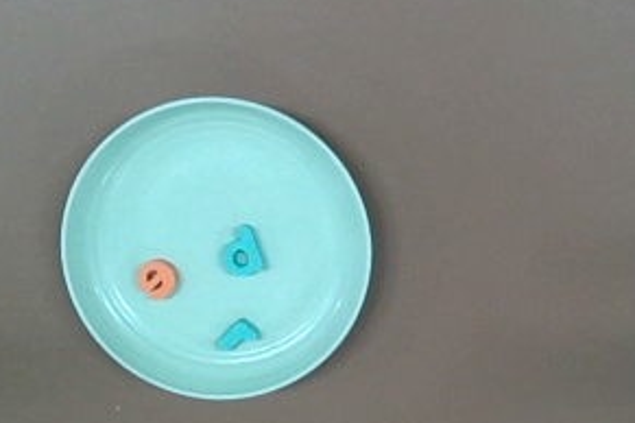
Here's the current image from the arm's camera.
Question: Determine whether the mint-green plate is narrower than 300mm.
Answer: yep

